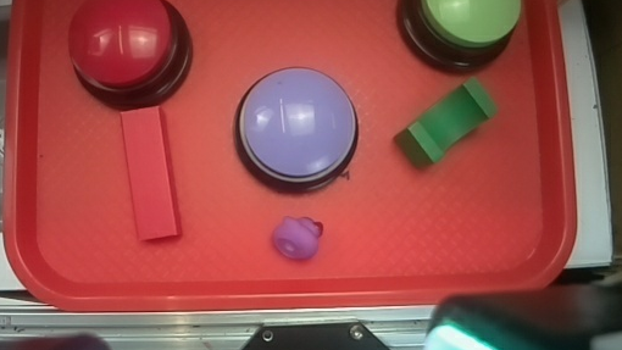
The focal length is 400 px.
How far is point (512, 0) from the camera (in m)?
0.29
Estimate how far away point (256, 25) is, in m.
0.32
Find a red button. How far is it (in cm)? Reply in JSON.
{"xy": [121, 34], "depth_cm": 27.5}
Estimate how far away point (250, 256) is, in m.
0.31
